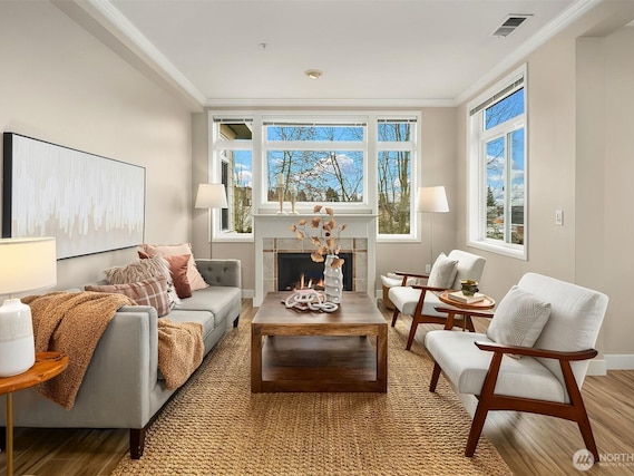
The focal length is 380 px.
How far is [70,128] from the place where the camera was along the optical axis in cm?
277

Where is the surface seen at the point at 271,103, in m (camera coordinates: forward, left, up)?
(5.23, 0.63, 1.85)

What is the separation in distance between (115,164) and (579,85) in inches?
149

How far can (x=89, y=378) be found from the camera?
1.91 m

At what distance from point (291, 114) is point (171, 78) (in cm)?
173

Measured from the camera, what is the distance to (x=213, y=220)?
542 cm

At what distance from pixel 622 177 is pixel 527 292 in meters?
1.54

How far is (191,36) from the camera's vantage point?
336 cm

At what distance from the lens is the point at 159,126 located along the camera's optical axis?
4.27 m

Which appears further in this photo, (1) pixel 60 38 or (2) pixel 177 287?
(2) pixel 177 287

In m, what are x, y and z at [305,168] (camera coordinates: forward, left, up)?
(5.50, 0.16, 0.99)

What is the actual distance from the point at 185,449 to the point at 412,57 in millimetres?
3801

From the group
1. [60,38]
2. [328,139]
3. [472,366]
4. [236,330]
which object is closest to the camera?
[472,366]

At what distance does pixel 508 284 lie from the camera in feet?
12.9

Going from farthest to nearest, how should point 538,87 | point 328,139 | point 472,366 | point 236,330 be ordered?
1. point 328,139
2. point 236,330
3. point 538,87
4. point 472,366

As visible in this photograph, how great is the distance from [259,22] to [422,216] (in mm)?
3371

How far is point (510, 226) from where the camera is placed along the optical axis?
13.6 feet

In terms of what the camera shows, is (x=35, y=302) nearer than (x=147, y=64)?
Yes

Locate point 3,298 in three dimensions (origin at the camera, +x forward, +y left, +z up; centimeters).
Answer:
(219, 179, -34)

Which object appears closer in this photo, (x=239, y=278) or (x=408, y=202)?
(x=239, y=278)

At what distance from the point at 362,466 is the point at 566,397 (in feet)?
3.58

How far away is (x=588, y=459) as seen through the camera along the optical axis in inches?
75.4

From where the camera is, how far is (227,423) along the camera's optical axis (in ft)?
7.38
